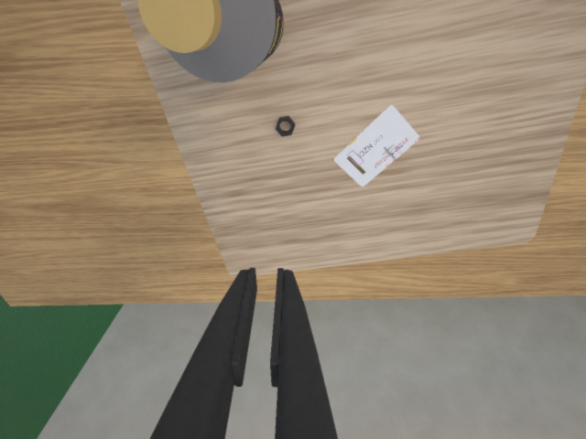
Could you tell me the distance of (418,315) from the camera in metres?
0.752

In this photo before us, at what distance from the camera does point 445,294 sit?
469 millimetres

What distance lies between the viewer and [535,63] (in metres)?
0.292

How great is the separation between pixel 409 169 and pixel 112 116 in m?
0.349

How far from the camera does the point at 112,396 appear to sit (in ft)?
2.029

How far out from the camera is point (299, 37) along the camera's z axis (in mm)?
284

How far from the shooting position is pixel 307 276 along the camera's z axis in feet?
1.489

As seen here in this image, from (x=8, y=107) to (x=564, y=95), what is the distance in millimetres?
600

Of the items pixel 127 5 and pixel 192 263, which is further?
pixel 192 263

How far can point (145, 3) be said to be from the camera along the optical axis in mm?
116

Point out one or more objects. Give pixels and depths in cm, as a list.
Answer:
- bottle (202, 27): 12.0 cm
- card (377, 146): 33.9 cm
- nut (283, 132): 32.6 cm

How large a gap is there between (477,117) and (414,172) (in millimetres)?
85

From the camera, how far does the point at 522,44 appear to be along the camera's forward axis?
283 millimetres

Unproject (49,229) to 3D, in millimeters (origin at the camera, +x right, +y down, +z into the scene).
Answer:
(-344, 14, 414)

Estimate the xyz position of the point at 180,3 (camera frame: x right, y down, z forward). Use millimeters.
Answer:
(-44, -85, 115)

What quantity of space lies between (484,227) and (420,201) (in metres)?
0.103

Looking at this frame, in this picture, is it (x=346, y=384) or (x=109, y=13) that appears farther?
(x=346, y=384)

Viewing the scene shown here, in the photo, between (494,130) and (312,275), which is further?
(312,275)
